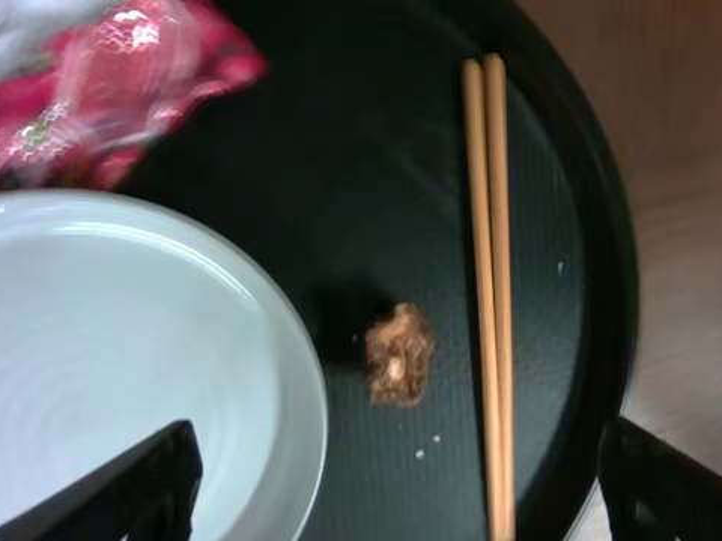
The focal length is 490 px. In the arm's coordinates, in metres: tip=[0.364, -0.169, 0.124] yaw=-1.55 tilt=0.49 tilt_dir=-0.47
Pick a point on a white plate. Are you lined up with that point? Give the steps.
White plate: at (109, 328)
Going straight down, the gripper lands at: (329, 338)
Offset right in the image: about -0.089 m
Offset up in the image: about 0.008 m
Image right, in the arm's axes = (cos(yaw), sin(yaw)) = (cos(-1.55), sin(-1.55)) = (0.021, -1.000)
Image up, in the arm's axes = (-sin(yaw), cos(yaw)) = (1.000, 0.021)
Move = offset right * image right + offset up * image up = -0.089 * (0.021, -1.000) + 0.008 * (1.000, 0.021) = (0.006, 0.089) m
New position = tip + move = (0.364, -0.169) + (0.006, 0.089) = (0.370, -0.080) m
Length of the move = sqrt(0.006^2 + 0.089^2) = 0.089 m
Lined up (within 0.02 m)? 0.089 >= 0.02, so no
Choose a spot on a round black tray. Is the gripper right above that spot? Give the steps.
Round black tray: at (313, 164)
Going straight down, the gripper lands at: (329, 338)
Offset right in the image: about -0.008 m
Offset up in the image: about 0.077 m
Image right, in the arm's axes = (cos(yaw), sin(yaw)) = (cos(-1.55), sin(-1.55)) = (0.021, -1.000)
Image up, in the arm's axes = (-sin(yaw), cos(yaw)) = (1.000, 0.021)
Move = offset right * image right + offset up * image up = -0.008 * (0.021, -1.000) + 0.077 * (1.000, 0.021) = (0.077, 0.010) m
New position = tip + move = (0.364, -0.169) + (0.077, 0.010) = (0.441, -0.159) m
Length of the move = sqrt(0.077^2 + 0.010^2) = 0.078 m
Lined up (within 0.02 m)? 0.078 >= 0.02, so no
